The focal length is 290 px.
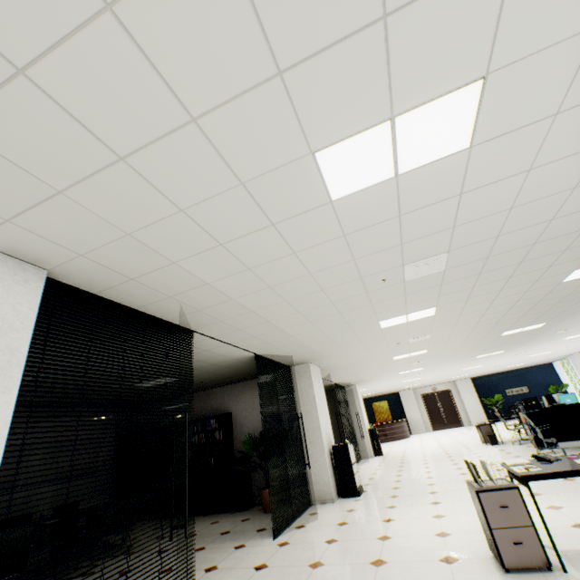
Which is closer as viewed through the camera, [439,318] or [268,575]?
[268,575]

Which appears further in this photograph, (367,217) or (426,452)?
(426,452)

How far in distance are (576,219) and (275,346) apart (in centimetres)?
462

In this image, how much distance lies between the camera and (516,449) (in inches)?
341

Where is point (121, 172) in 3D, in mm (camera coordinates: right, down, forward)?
(-1012, -706, 1745)

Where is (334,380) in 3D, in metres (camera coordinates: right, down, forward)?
(1.74, 3.49, 11.22)

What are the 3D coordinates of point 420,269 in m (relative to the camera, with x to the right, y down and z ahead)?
(1.61, -0.25, 3.58)

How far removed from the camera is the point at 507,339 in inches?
355

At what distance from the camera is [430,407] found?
70.3 ft

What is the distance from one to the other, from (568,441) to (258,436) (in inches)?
249

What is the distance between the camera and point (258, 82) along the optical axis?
4.65 ft

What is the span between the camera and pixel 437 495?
5.44 m

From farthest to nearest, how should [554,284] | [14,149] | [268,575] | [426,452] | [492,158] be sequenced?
[426,452] > [554,284] > [268,575] > [492,158] > [14,149]

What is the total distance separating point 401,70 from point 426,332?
6.02 m

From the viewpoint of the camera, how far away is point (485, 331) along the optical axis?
24.4ft

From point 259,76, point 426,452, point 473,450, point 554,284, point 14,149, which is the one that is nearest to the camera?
point 259,76

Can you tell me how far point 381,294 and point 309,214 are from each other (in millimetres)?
2189

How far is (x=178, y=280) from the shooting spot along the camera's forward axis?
294 centimetres

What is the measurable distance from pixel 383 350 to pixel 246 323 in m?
4.63

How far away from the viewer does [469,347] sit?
9289 millimetres

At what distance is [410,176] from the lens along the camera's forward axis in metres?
2.14

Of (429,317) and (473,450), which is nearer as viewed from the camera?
(429,317)

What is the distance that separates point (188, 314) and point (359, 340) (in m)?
3.85
